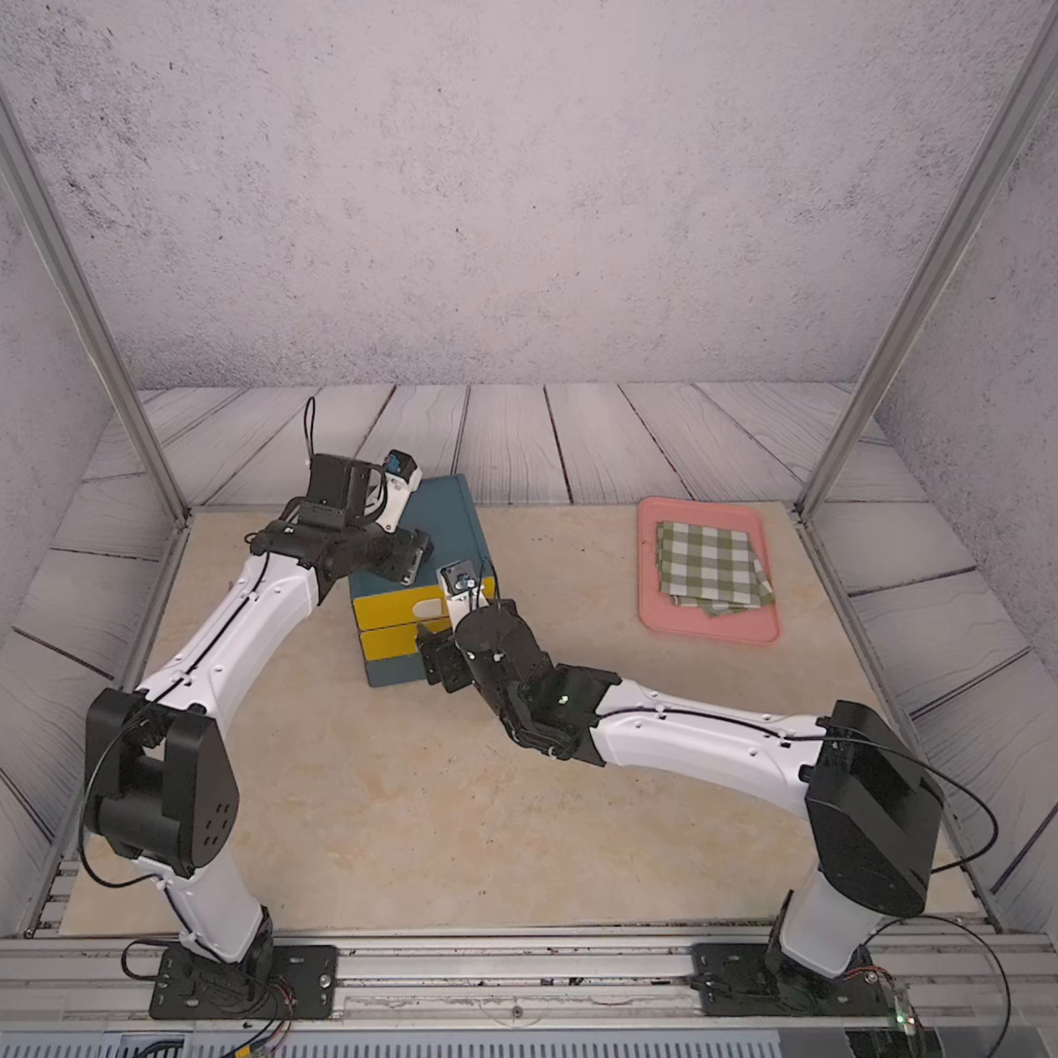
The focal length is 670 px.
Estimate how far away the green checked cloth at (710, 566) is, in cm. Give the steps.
Endpoints: (657, 566), (762, 566)
Real size ≈ 17.7 cm
Size in pixels = 762 - 657 = 105 px
Distance from the camera = focal length · real size / size in pixels = 670 · 17.7 / 105 = 112.9 cm
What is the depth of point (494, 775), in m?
0.910
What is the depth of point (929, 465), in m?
0.959
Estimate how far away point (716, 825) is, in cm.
86.3
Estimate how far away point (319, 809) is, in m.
0.880
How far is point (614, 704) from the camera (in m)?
0.582
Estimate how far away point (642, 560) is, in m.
1.145
